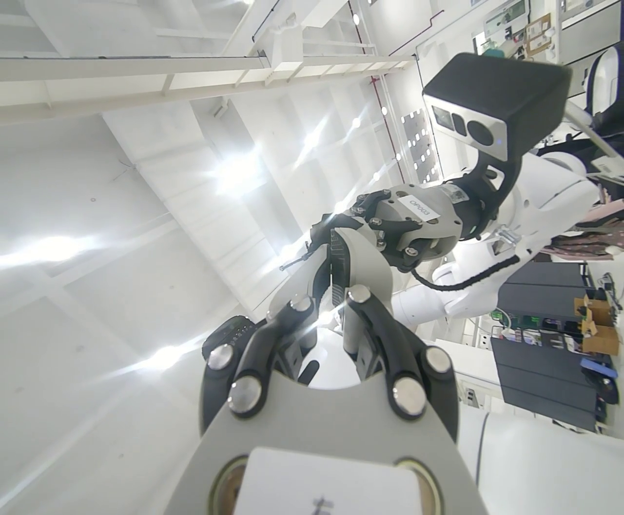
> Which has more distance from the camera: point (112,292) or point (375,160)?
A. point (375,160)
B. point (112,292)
A
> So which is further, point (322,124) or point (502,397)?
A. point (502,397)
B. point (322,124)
B
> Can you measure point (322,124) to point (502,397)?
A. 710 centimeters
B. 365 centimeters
A
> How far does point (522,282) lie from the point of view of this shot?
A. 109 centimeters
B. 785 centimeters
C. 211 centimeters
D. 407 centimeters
D
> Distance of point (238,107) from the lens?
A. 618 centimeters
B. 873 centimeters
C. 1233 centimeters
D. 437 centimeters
D
